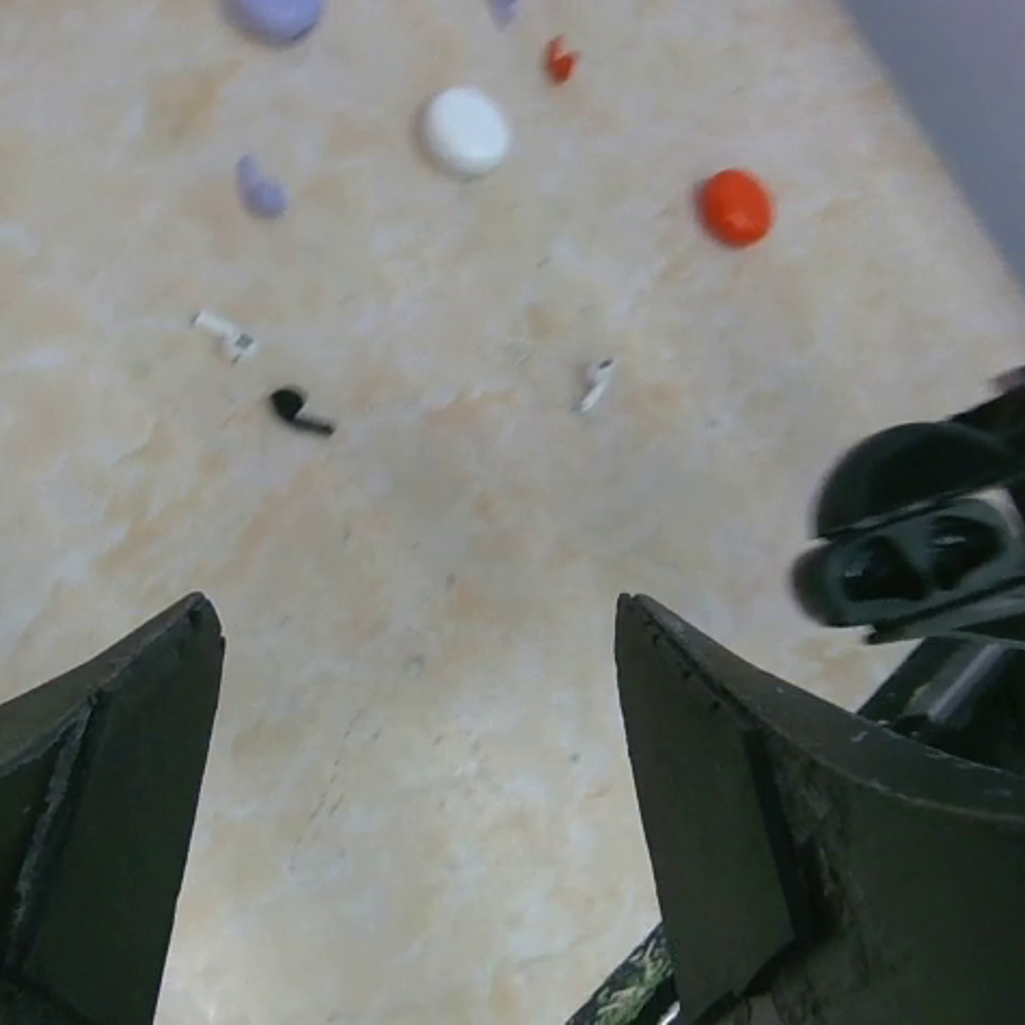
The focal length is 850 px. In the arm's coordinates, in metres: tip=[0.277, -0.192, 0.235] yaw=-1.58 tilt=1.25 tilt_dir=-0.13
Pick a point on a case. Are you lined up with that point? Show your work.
Case: pixel (911, 557)
Going straight down, the gripper lands at: (239, 733)
Offset right in the image ≈ 0.112 m
Offset up in the image ≈ 0.020 m
Image right, in the arm's axes = (cos(yaw), sin(yaw)) = (cos(-1.58), sin(-1.58)) = (-0.009, -1.000)
Image up, in the arm's axes = (-sin(yaw), cos(yaw)) = (1.000, -0.009)
Move = offset right × image right + offset up × image up = 0.112 × (-0.009, -1.000) + 0.020 × (1.000, -0.009) = (0.019, -0.112) m
New position = tip + move = (0.277, -0.192) + (0.019, -0.112) = (0.296, -0.304) m
Distance to move = √(0.019² + (-0.112)²) = 0.114 m
Lined up (within 0.02 m)? 0.114 ≥ 0.02, so no
